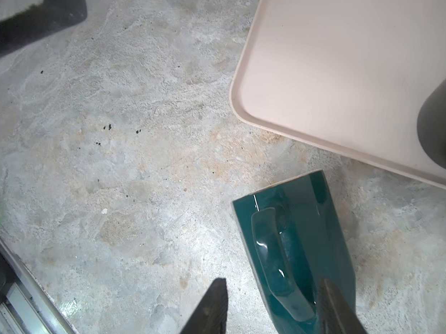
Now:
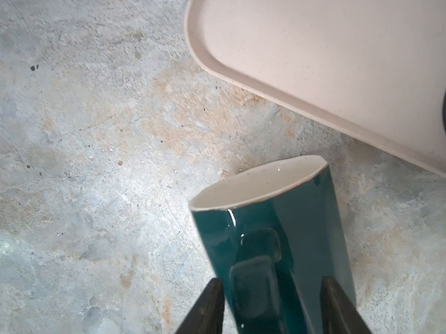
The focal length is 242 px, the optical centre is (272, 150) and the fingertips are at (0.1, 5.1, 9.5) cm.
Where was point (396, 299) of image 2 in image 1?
[406, 298]
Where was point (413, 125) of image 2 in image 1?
[397, 145]
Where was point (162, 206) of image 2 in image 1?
[212, 220]
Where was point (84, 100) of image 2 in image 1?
[166, 149]
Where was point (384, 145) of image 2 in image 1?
[374, 162]
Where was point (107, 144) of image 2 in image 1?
[177, 177]
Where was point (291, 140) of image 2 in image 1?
[304, 165]
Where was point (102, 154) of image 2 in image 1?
[174, 184]
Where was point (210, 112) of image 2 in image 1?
[246, 149]
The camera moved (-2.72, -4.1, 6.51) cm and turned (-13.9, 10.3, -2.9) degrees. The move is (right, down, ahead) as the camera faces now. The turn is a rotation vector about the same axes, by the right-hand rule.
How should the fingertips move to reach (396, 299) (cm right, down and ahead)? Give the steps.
Same point in image 1: (406, 298)
Lens distortion: small
Corrected for the turn = (406, 298) rotated by (13.9, -10.3, 2.9) degrees = (338, 224)
Shift in y = 224 - 299 = -75 px
Pixels from centre = 224 - 150 = 74 px
Depth = (focal length * move down - pixels from centre * move ahead) / shift = (242 * (-4.1) - 74 * 6.51) / (-75) = (-992.2 - 481.74) / (-75) = -1473.94 / (-75) = 19.7 cm
Right of the camera ≈ 10.2 cm
Down from the camera ≈ 11.4 cm
From the fingertips = (right, down, depth) - fingertips = (10.2, 11.4, 19.7) - (0.1, 5.1, 9.5) = (10.1, 6.3, 10.2) cm
Is that point where the fingertips would close? no
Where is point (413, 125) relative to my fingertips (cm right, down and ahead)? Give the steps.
Same point in image 1: (397, 145)
Lens distortion: small
Corrected for the turn = (397, 145) rotated by (13.9, -10.3, 2.9) degrees = (350, 92)
Shift in x = 350 - 413 = -63 px
Pixels from centre = 350 - 272 = 78 px
Depth = (focal length * move right - pixels from centre * move ahead) / shift = (242 * (-2.72) - 78 * 6.51) / (-63) = (-658.24 - 507.78) / (-63) = -1166.02 / (-63) = 18.5 cm
Right of the camera = (x - centre x) * depth / focal length = (413 - 272) * 18.5 / 242 = 10.8 cm
Down from the camera = (y - centre y) * depth / focal length = (125 - 150) * 18.5 / 242 = -1.9 cm
From the fingertips = (right, down, depth) - fingertips = (10.8, -1.9, 18.5) - (0.1, 5.1, 9.5) = (10.7, -7.0, 9.0) cm
Is that point where the fingertips would close? no
